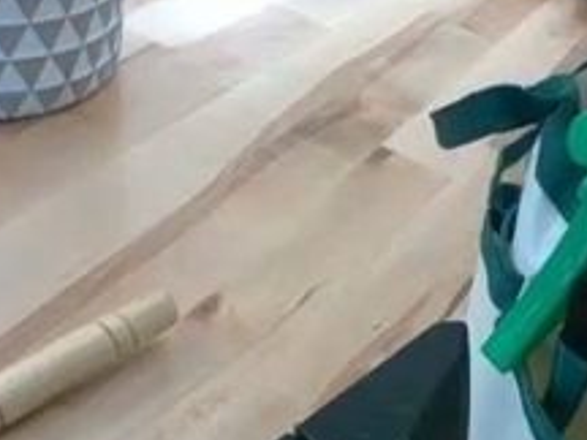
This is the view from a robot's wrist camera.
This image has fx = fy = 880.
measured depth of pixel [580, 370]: 22.5cm
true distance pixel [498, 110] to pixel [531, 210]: 3.0cm
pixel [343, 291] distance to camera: 39.2cm
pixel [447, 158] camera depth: 48.2cm
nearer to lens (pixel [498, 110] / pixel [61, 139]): Pixel [498, 110]
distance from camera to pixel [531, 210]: 24.1cm
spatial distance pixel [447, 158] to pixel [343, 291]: 12.7cm
